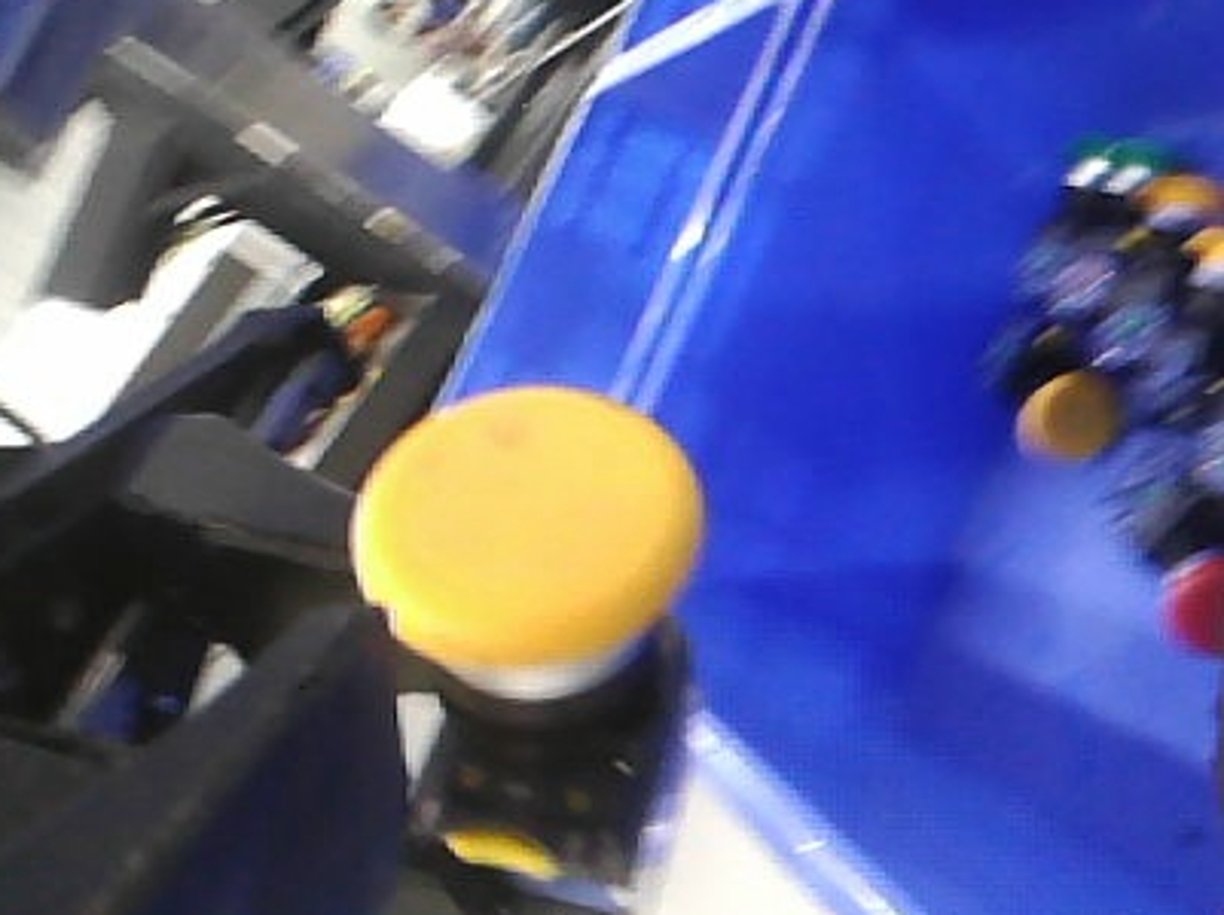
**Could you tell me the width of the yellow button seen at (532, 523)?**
3.9 cm.

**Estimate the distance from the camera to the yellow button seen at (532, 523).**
16.7 cm.

